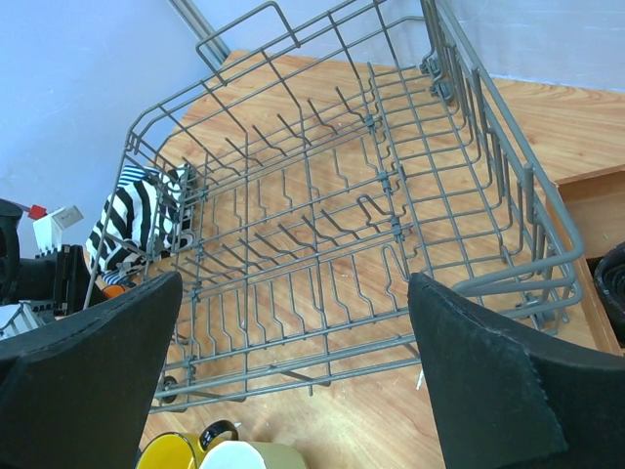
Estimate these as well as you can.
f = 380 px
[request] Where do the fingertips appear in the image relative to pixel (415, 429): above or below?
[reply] Above.
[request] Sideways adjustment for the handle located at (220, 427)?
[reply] 0.090 m left.
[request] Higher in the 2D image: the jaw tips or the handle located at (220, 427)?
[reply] The jaw tips.
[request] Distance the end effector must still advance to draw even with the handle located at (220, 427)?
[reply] About 0.022 m.
